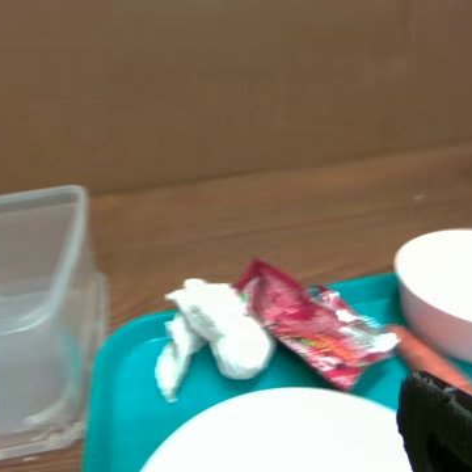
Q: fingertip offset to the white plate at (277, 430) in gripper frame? right: 47 millimeters / down: 141 millimeters / forward: 104 millimeters
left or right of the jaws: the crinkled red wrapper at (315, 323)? right
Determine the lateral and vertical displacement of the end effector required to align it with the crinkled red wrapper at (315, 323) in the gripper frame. right: 88 millimeters / down: 126 millimeters
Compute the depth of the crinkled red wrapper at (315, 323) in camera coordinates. 318 millimeters
